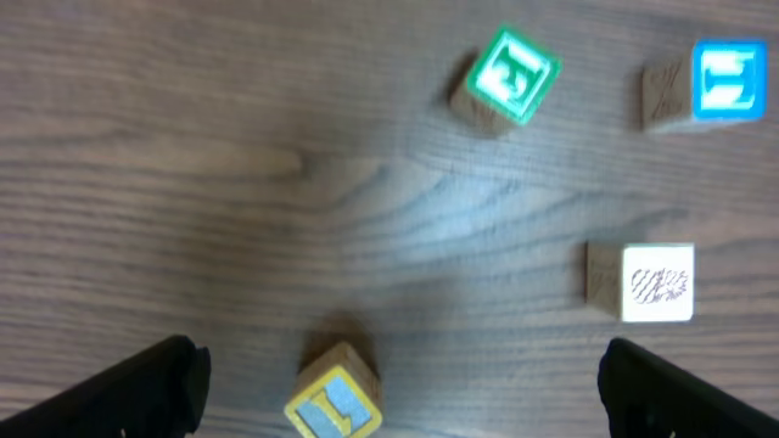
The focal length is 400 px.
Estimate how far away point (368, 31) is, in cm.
18.3
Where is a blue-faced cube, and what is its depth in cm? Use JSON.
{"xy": [704, 86], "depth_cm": 15.9}
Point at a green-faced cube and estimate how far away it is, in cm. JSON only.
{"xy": [502, 91], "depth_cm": 15.5}
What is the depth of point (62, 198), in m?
0.179
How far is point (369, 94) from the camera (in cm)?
18.4
